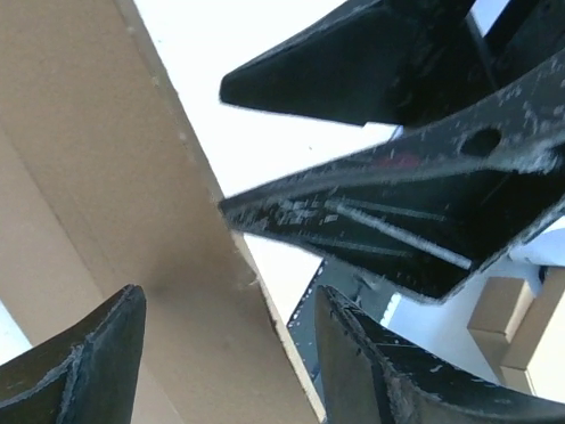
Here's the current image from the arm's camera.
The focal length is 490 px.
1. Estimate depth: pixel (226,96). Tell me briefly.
Its depth is about 19.3 cm.
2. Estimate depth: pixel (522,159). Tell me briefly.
Its depth is about 11.8 cm.
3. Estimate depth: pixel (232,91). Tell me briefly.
Its depth is about 19.2 cm.
